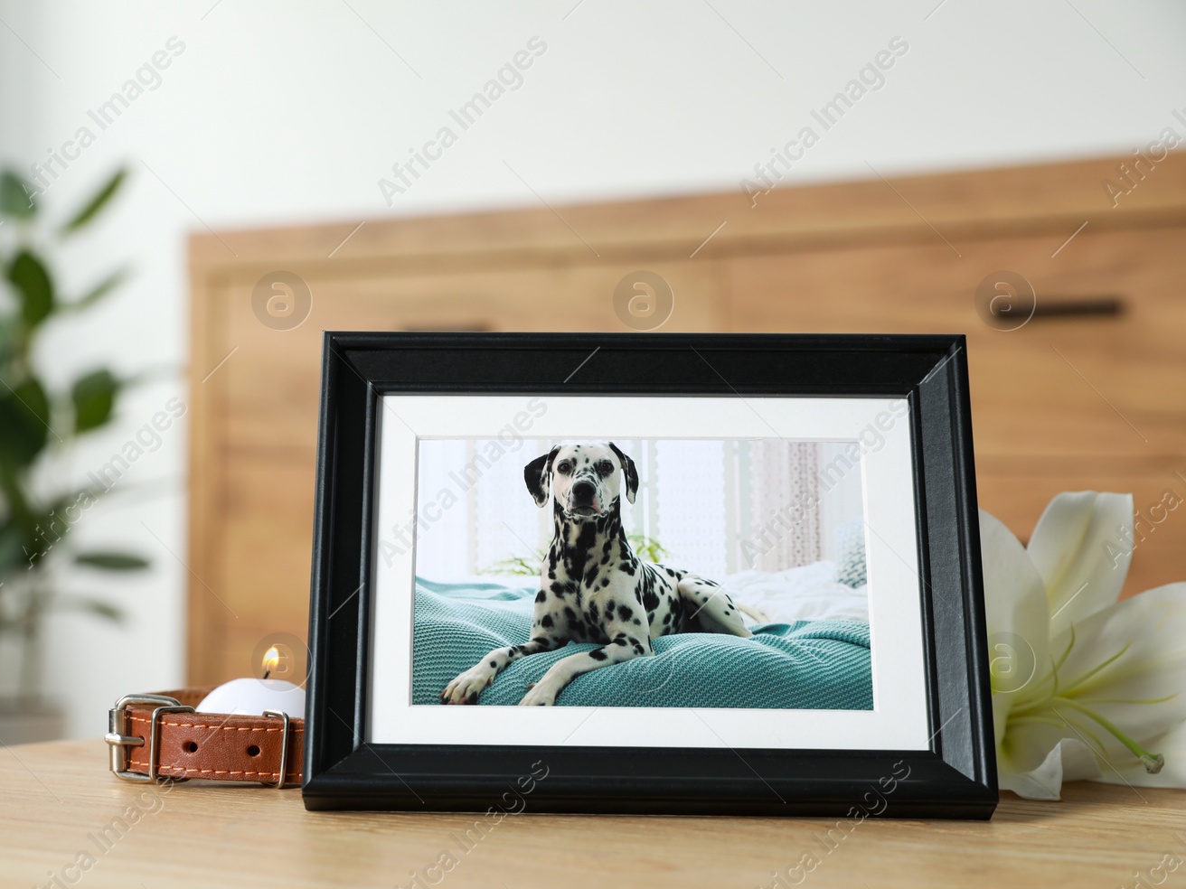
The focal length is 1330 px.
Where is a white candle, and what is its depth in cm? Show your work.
Pixel: (255, 698)
Opposite edges: (197, 704), (305, 697)
Span in the image = sqrt((305 - 197)^2 + (704 - 697)^2) = 108 px
True span: about 4.0 cm
Depth = focal length * true span / span in the image = 1330 * 4.0 / 108 = 49.3 cm
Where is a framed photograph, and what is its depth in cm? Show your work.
Pixel: (650, 575)
Opposite edges: (315, 570), (980, 587)
Span in the image = sqrt((980 - 315)^2 + (587 - 570)^2) = 665 px
True span: about 22.9 cm
Depth = focal length * true span / span in the image = 1330 * 22.9 / 665 = 45.8 cm
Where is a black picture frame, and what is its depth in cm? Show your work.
Pixel: (650, 766)
Opposite edges: (315, 564), (980, 599)
Span in the image = sqrt((980 - 315)^2 + (599 - 564)^2) = 666 px
True span: about 22.4 cm
Depth = focal length * true span / span in the image = 1330 * 22.4 / 666 = 44.7 cm
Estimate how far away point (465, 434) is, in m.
0.471
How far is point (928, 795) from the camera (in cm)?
41.9
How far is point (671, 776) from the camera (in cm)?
42.2
